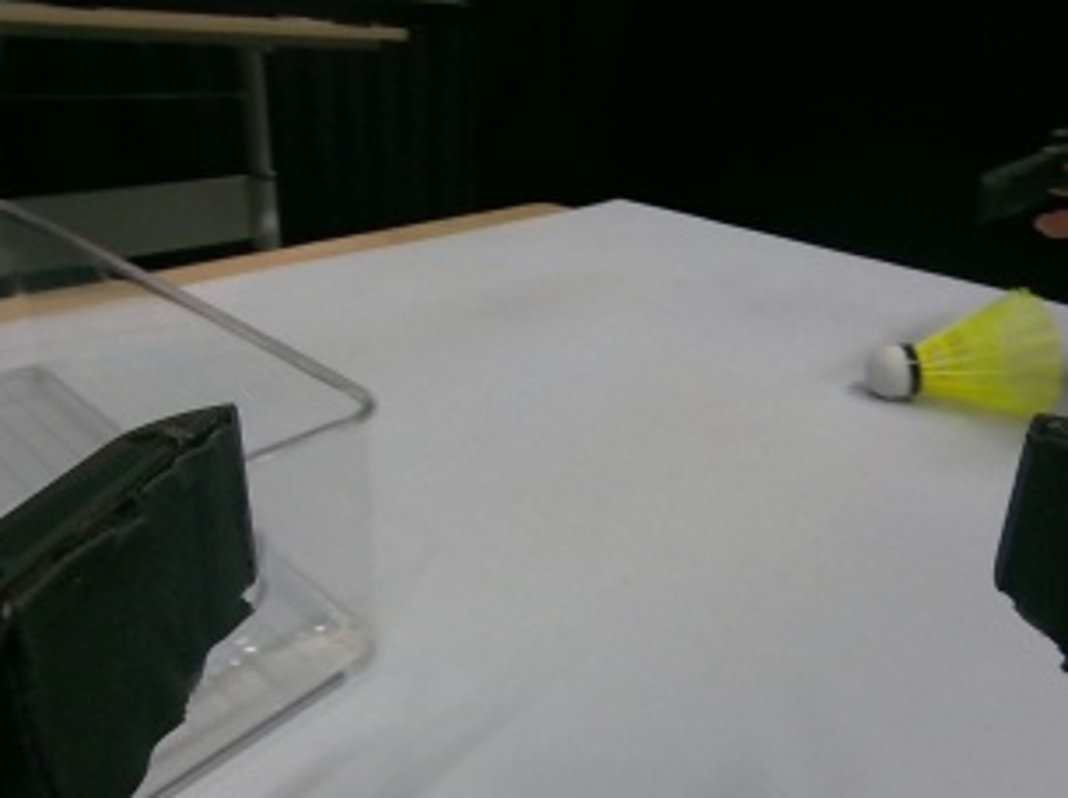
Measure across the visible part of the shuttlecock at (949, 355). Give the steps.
True size ≈ 9.0 cm
Opposite edges: (870, 355), (1062, 355)
Size in pixels = 1062 - 870 = 192 px
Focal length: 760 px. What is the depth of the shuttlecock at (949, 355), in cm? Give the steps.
Distance from the camera = focal length · true size / size in pixels = 760 · 9.0 / 192 = 35.6 cm
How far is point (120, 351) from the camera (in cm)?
27.0
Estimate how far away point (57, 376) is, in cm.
32.4
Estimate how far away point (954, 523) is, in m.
0.30
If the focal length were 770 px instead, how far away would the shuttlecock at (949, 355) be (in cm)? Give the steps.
Distance from the camera = focal length · true size / size in pixels = 770 · 9.0 / 192 = 36.1 cm
